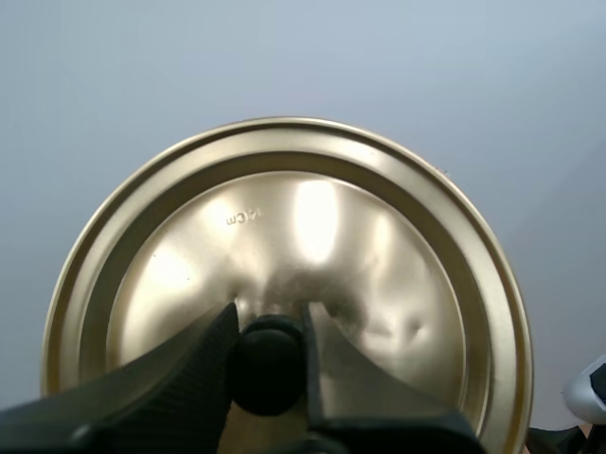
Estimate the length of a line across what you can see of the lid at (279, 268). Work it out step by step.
Physical size: about 16.6 cm
Edges: (77, 242), (521, 301)
Apparent size = sqrt((521 - 77)^2 + (301 - 242)^2) = 448 px
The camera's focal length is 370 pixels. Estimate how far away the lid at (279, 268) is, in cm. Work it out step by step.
Depth = focal length * physical size / apparent size = 370 * 16.6 / 448 = 13.7 cm
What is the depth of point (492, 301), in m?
0.129
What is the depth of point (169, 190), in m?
0.145
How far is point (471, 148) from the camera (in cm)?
46.5
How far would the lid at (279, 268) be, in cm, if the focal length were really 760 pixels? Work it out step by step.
Depth = focal length * physical size / apparent size = 760 * 16.6 / 448 = 28.2 cm
